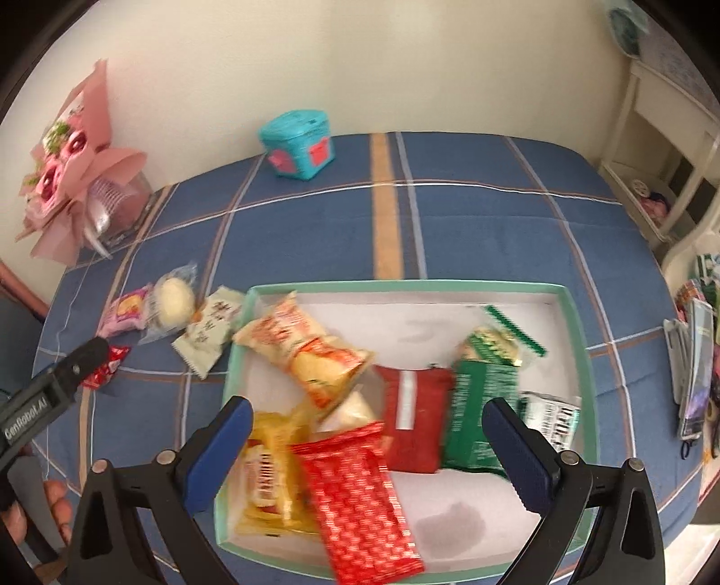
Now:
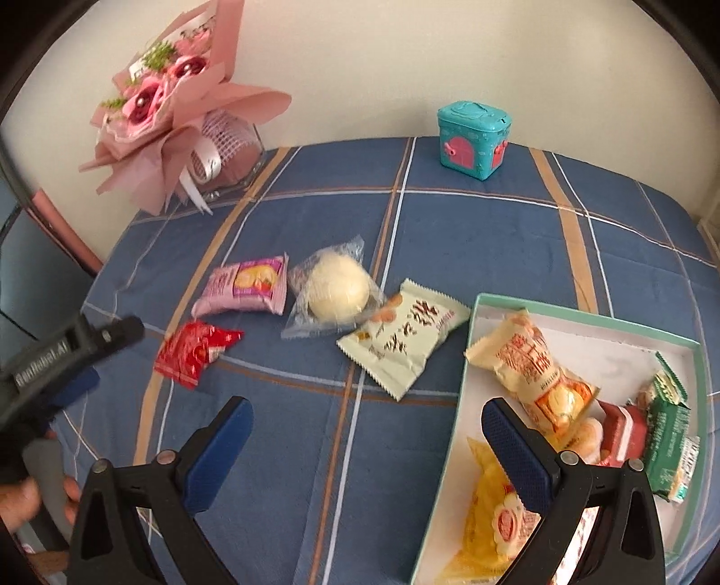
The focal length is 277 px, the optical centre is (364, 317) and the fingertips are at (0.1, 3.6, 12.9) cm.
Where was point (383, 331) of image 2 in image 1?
[195, 330]
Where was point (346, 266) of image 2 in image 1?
[166, 287]
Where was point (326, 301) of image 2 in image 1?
[157, 315]
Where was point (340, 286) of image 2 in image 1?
[161, 303]
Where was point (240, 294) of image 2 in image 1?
[120, 319]
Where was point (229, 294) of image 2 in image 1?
[114, 320]
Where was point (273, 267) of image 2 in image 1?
[139, 295]
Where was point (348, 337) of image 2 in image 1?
[179, 338]
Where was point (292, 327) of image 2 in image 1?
[144, 337]
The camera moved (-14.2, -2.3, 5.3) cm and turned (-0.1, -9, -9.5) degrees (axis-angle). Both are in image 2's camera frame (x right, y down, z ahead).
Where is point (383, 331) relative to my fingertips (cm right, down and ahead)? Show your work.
Match in image 1: (195, 330)
Lens distortion: too large to triangulate
Estimated depth ≈ 20.6 cm
Right of the camera = (x - centre x) × depth / focal length = (383 - 364) × 20.6 / 277 = 1.4 cm
Down from the camera = (y - centre y) × depth / focal length = (331 - 317) × 20.6 / 277 = 1.0 cm
Offset = (right, down, depth) - fingertips = (1.4, 1.0, 20.6) - (0.1, 3.6, 12.9) = (1.3, -2.6, 7.7) cm
Would the fingertips close on that exact spot? no
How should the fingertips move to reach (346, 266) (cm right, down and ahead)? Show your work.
Match in image 1: (166, 287)
Lens distortion: too large to triangulate
Estimated depth ≈ 20.9 cm
Right of the camera = (x - centre x) × depth / focal length = (346 - 364) × 20.9 / 277 = -1.4 cm
Down from the camera = (y - centre y) × depth / focal length = (266 - 317) × 20.9 / 277 = -3.8 cm
Offset = (right, down, depth) - fingertips = (-1.4, -3.8, 20.9) - (0.1, 3.6, 12.9) = (-1.5, -7.4, 8.0) cm
Would the fingertips close on that exact spot? no
